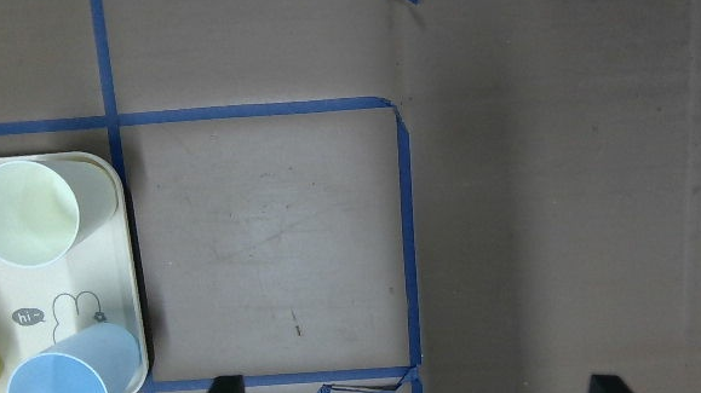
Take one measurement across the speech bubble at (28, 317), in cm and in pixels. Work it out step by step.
Actual span ≈ 2.8 cm
Edge pixels: (12, 317), (44, 317)
Apparent span = 44 - 12 = 32 px
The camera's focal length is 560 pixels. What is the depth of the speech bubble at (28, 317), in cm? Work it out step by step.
Depth = focal length × actual span / apparent span = 560 × 2.8 / 32 = 49.0 cm
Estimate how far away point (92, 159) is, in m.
0.460
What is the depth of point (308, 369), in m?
0.500
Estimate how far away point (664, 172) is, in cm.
47.2
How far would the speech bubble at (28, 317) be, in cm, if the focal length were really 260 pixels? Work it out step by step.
Depth = focal length × actual span / apparent span = 260 × 2.8 / 32 = 22.8 cm
